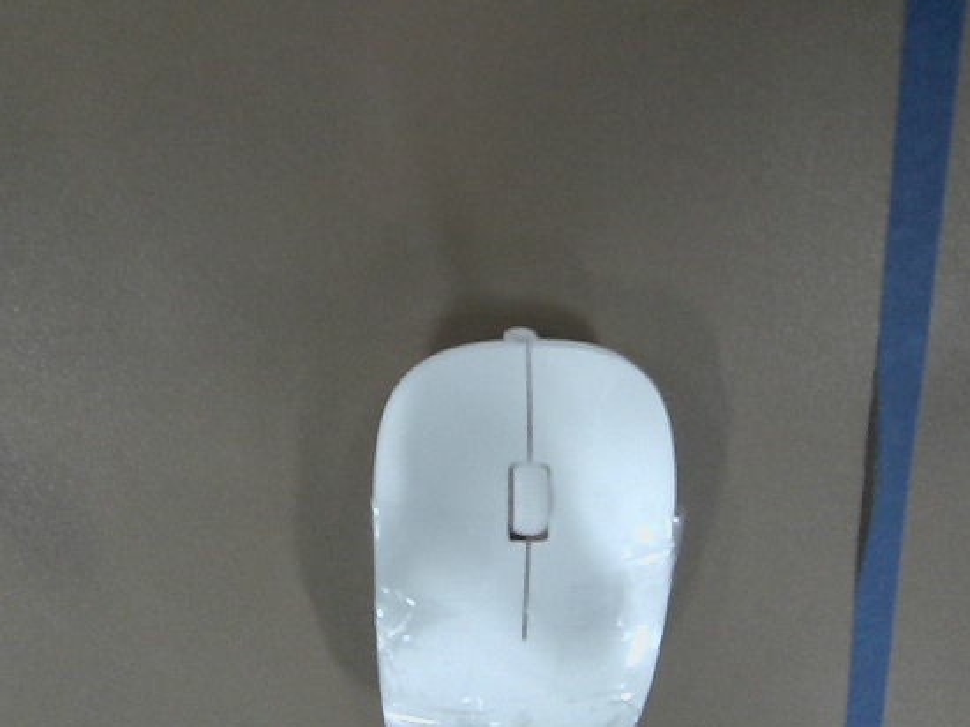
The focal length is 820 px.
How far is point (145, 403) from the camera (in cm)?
16.0
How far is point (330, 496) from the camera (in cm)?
17.2
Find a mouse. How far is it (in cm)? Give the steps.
Location: (528, 524)
Opposite edges: (374, 545), (676, 545)
Span in the image = 676 - 374 = 302 px
Physical span ≈ 5.7 cm
Depth = focal length * physical span / span in the image = 820 * 5.7 / 302 = 15.5 cm
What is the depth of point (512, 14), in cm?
13.0
